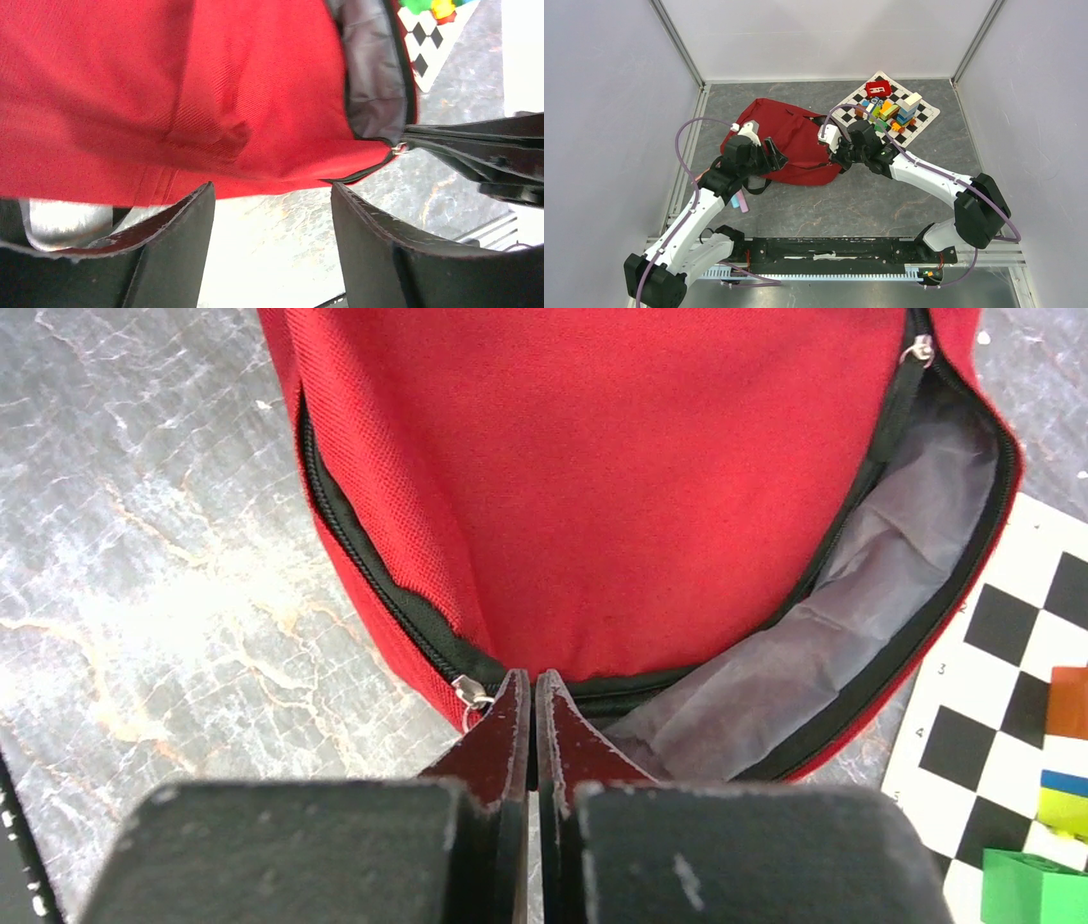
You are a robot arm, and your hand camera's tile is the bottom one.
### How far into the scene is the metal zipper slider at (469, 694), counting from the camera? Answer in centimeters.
Around 15.4 cm.

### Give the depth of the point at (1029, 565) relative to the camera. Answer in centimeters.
I'd say 31.1 cm.

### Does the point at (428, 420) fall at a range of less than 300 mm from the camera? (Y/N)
Y.

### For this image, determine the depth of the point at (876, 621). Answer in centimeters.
Approximately 21.6 cm.

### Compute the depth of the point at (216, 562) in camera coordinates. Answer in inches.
Roughly 10.4 in from the viewpoint.

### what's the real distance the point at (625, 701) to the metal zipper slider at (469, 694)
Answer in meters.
It's about 0.103 m.

